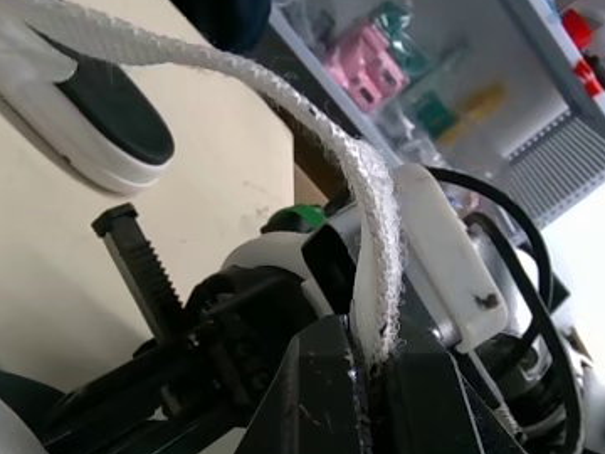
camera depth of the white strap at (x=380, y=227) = 8.6 cm
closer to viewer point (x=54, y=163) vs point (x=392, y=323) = point (x=392, y=323)
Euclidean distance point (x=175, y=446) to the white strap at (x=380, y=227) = 11.6 cm
